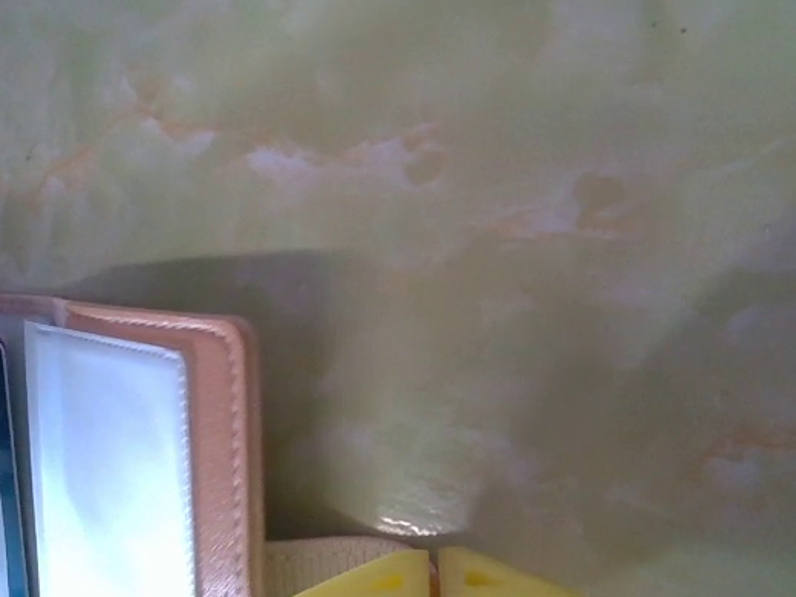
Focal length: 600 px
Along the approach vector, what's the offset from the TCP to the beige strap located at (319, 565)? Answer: Still 1.2 cm.
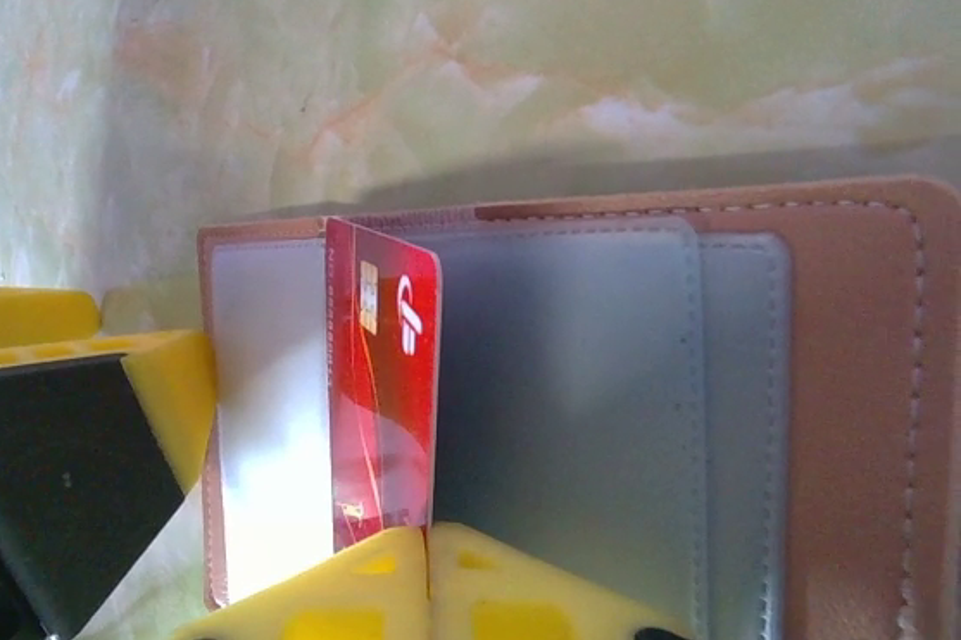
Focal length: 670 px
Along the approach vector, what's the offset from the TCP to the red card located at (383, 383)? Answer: Still 2.3 cm.
